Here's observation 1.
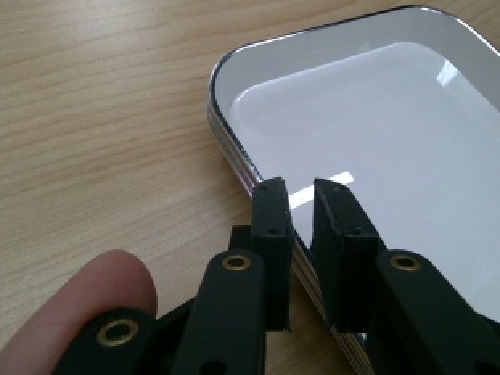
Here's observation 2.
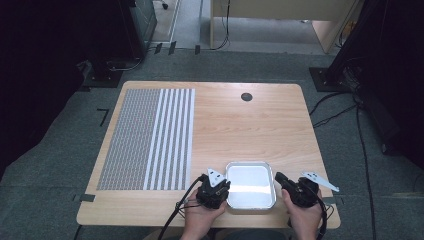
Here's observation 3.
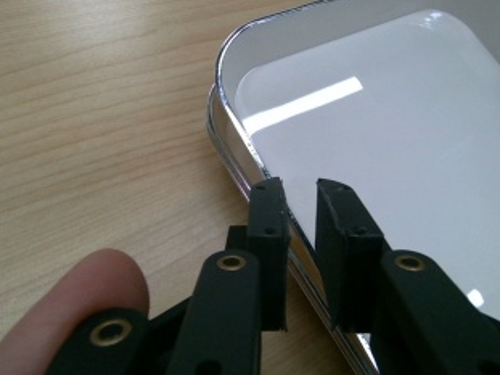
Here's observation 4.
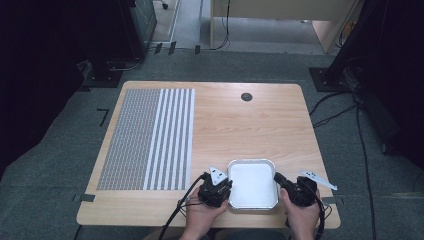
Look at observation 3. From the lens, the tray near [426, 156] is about 168 millimeters away.
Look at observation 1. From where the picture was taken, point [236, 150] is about 112 millimeters away.
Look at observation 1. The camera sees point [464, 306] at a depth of 55 millimeters.
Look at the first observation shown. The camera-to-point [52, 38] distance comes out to 172 millimeters.
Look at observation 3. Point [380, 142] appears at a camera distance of 167 millimeters.
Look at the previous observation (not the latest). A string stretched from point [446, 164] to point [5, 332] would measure 191 millimeters.
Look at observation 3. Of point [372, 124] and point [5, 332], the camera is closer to point [5, 332].
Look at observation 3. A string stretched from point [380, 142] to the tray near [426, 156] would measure 25 millimeters.
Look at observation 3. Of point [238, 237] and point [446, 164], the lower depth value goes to point [238, 237].
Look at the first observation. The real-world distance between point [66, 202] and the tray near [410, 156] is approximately 153 millimeters.
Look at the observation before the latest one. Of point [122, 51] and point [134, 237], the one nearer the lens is point [134, 237].
